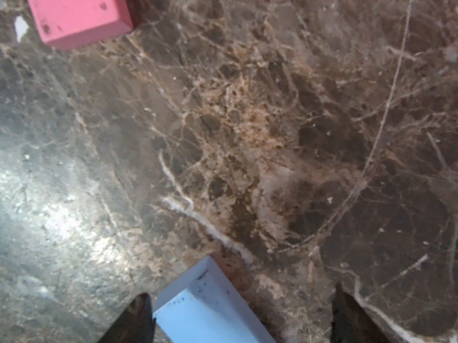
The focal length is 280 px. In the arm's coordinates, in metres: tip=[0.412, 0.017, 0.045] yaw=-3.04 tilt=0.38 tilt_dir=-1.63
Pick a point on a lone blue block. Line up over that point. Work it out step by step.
Lone blue block: at (221, 331)
Going straight down, the gripper lands at: (237, 260)
Error right in the image ≈ -0.007 m
Error up in the image ≈ -0.021 m
Image right, in the arm's axes = (cos(yaw), sin(yaw)) = (cos(-3.04), sin(-3.04)) = (-0.995, -0.101)
Image up, in the arm's axes = (-sin(yaw), cos(yaw)) = (0.101, -0.995)
Move = error right · image right + error up · image up = -0.007 · (-0.995, -0.101) + (-0.021) · (0.101, -0.995) = (0.005, 0.022) m
New position = tip + move = (0.412, 0.017) + (0.005, 0.022) = (0.417, 0.039) m
Distance to move = √(0.005² + 0.022²) = 0.023 m
Already lined up (within 0.02 m)? 0.023 ≥ 0.02, so no
